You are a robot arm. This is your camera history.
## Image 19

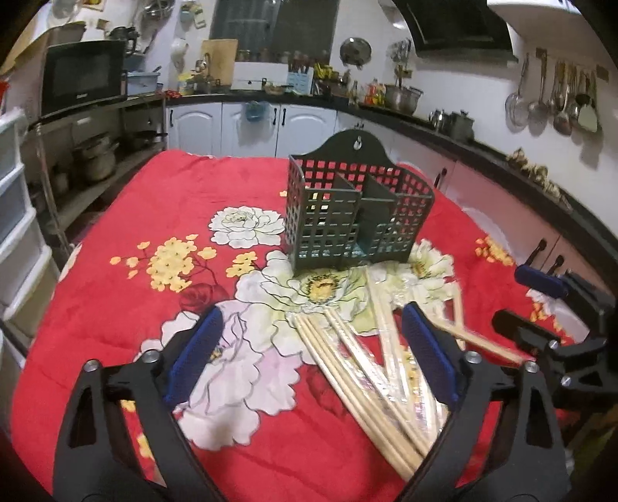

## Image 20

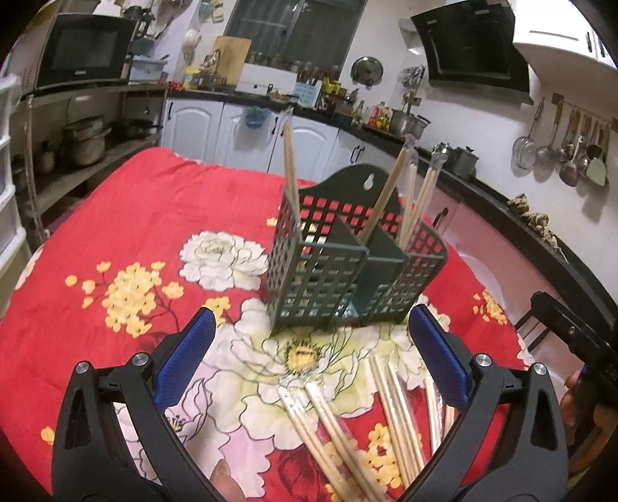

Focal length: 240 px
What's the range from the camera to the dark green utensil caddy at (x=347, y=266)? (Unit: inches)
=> 7.7
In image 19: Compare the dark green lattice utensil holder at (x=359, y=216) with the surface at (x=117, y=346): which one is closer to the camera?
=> surface at (x=117, y=346)
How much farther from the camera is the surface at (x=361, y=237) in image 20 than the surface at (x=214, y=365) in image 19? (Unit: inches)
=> 3.7
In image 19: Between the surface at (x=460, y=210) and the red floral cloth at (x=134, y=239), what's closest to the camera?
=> red floral cloth at (x=134, y=239)
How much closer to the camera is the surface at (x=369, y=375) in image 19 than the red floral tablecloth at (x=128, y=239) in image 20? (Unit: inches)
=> 2.5
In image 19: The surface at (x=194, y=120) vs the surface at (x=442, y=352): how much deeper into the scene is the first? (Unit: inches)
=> 50.4
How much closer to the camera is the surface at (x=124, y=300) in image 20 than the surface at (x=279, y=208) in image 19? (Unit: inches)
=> 8.0
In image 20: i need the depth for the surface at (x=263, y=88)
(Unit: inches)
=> 66.5
